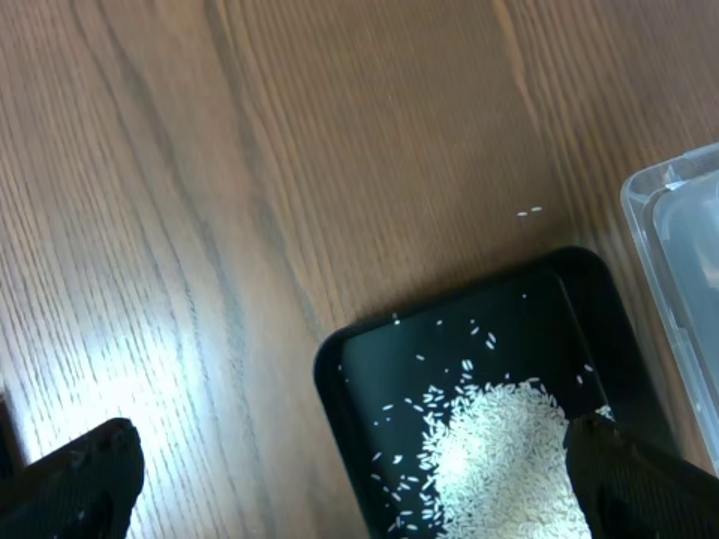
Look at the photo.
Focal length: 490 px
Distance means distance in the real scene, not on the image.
how far apart pixel (418, 286) and pixel (253, 442)
Reply in plain English. -> About 14.5 centimetres.
Pixel (514, 62): more than 67 centimetres from the lens or not? (Y/N) -> N.
Can you estimate how far pixel (252, 66) is from pixel (75, 216)? Reply in plain English. -> 15.1 centimetres
